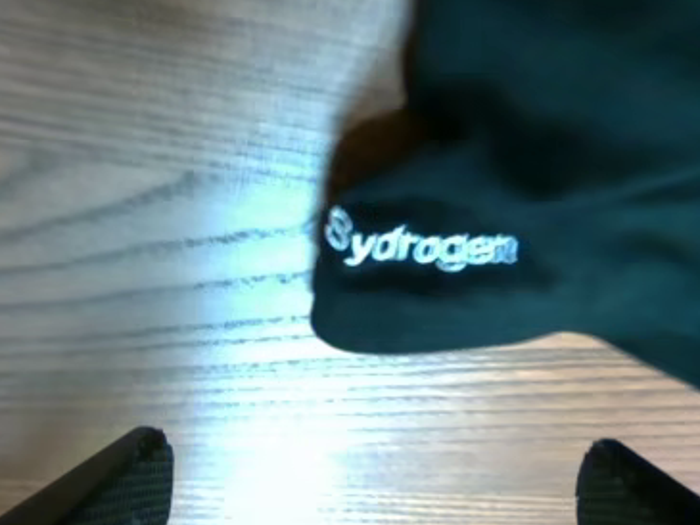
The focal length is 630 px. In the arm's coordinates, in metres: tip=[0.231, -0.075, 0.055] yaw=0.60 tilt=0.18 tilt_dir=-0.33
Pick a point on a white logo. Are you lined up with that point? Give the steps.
White logo: pixel (457, 251)
Where the gripper would land: (351, 252)
Offset right in the picture ≈ 0.025 m
Offset up in the picture ≈ -0.004 m
Picture right, in the arm's axes = (cos(yaw), sin(yaw)) = (cos(0.60), sin(0.60)) = (0.825, 0.565)
Picture up, in the arm's axes = (-sin(yaw), cos(yaw)) = (-0.565, 0.825)
Move = offset right · picture right + offset up · picture up = 0.025 · (0.825, 0.565) + (-0.004) · (-0.565, 0.825) = (0.023, 0.011) m
Target = tip + move = (0.231, -0.075) + (0.023, 0.011) = (0.254, -0.064) m
Length of the move = √(0.023² + 0.011²) = 0.025 m
Lined up (within 0.02 m)? 0.025 ≥ 0.02, so no
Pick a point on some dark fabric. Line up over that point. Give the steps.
Dark fabric: pixel (699, 60)
Where the gripper would land: (351, 252)
Offset right in the picture ≈ 0.067 m
Offset up in the picture ≈ 0.044 m
Picture right, in the arm's axes = (cos(yaw), sin(yaw)) = (cos(0.60), sin(0.60)) = (0.825, 0.565)
Picture up, in the arm's axes = (-sin(yaw), cos(yaw)) = (-0.565, 0.825)
Move = offset right · picture right + offset up · picture up = 0.067 · (0.825, 0.565) + 0.044 · (-0.565, 0.825) = (0.030, 0.074) m
Target = tip + move = (0.231, -0.075) + (0.030, 0.074) = (0.261, -0.001) m
Length of the move = √(0.030² + 0.074²) = 0.080 m
Lined up before moving (within 0.02 m)? 0.080 ≥ 0.02, so no
